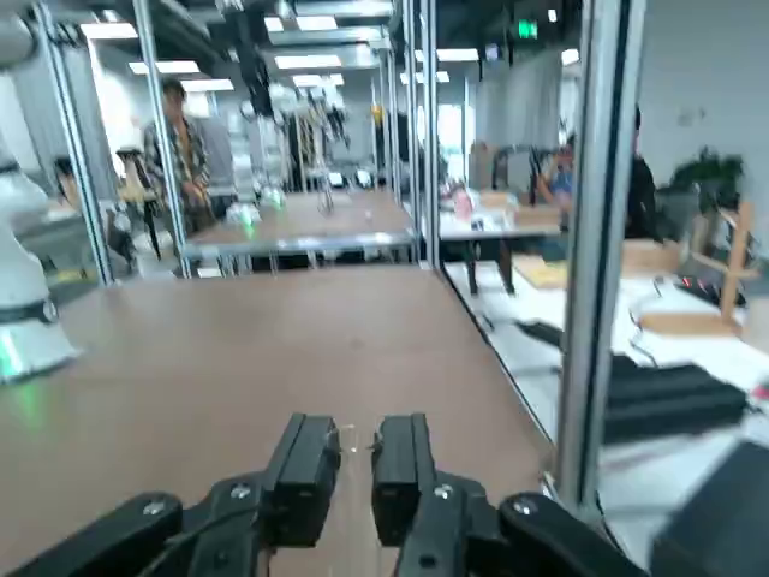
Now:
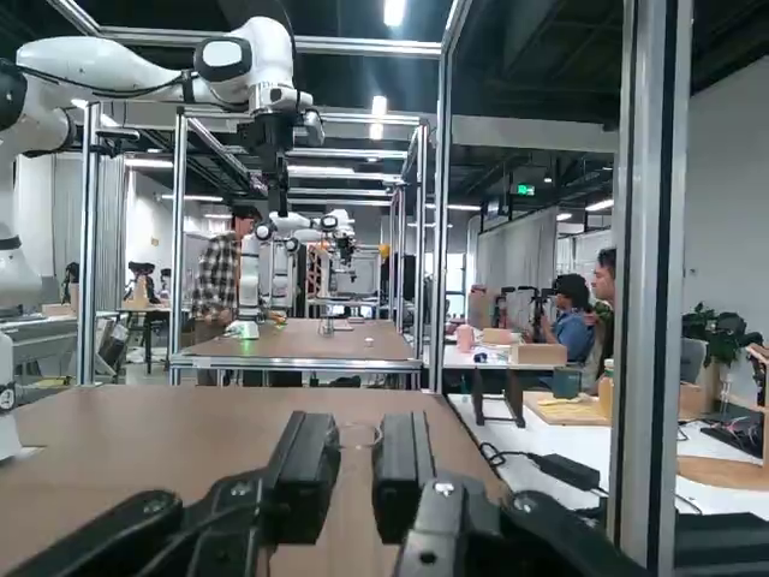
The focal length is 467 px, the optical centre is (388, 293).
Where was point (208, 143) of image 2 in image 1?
[172, 9]
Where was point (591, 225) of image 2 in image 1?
hidden
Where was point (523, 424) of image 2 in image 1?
[512, 291]
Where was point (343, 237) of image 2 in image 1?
[331, 110]
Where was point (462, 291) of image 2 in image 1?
[461, 150]
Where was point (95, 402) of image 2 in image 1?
[122, 302]
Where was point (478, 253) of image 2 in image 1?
[478, 104]
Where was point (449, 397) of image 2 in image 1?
[447, 269]
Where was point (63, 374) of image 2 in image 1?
[76, 266]
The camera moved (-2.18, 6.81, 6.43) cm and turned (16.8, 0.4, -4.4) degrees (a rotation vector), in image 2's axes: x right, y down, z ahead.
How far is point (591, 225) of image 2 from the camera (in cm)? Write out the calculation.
Match in image 1: hidden, so can't triangulate
Depth by eye: about 615.0 cm
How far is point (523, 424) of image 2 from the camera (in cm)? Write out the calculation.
Match in image 1: (512, 291)
Lens distortion: small
Without the rotation = (512, 291) rotated by (-16.8, -0.4, 4.4) degrees = (508, 442)
Disparity in y = 442 - 424 = 18 px
Pixels from centre = 442 - 293 = 149 px
Depth = (focal length * move down - pixels from centre * move ahead) / disparity = (467 * 6.81 - 149 * 6.43) / 18 = (3180.27 - 958.07) / 18 = 2222.2 / 18 = 123.5 cm
